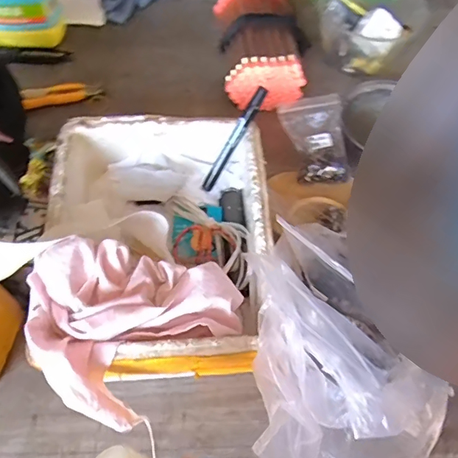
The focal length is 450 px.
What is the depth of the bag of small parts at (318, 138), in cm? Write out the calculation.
Opposite edges: (307, 97), (318, 182)
Real size across the view: about 11.9 cm
Size in the image = sqrt((318 - 307)^2 + (182 - 97)^2) = 86 px
Distance from the camera = focal length * real size / size in the image = 450 * 11.9 / 86 = 62.3 cm
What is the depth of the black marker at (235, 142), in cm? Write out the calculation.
Opposite edges: (264, 88), (203, 190)
Real size across the view: about 14.1 cm
Size in the image = sqrt((264 - 203)^2 + (190 - 88)^2) = 119 px
Distance from the camera = focal length * real size / size in the image = 450 * 14.1 / 119 = 53.3 cm
